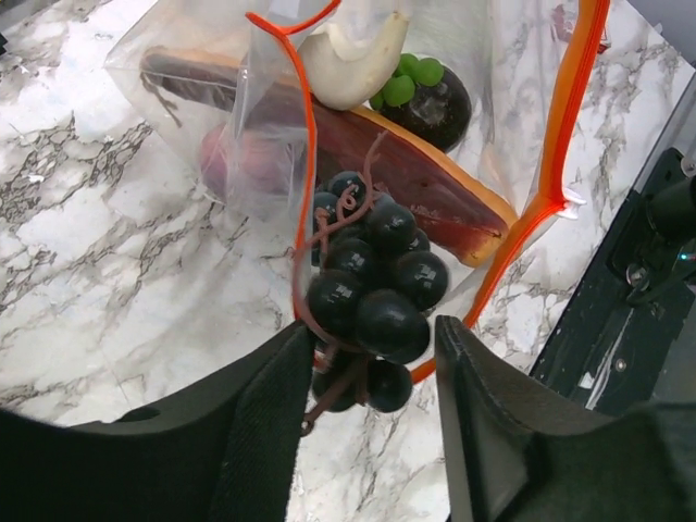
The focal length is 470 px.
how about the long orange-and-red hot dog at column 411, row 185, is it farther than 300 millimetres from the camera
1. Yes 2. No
2. No
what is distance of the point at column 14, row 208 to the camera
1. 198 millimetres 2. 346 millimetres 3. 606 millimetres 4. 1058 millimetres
2. 346 millimetres
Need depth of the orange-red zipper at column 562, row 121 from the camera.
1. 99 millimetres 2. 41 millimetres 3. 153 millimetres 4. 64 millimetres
3. 153 millimetres
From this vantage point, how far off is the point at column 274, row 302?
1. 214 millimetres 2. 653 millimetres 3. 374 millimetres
3. 374 millimetres
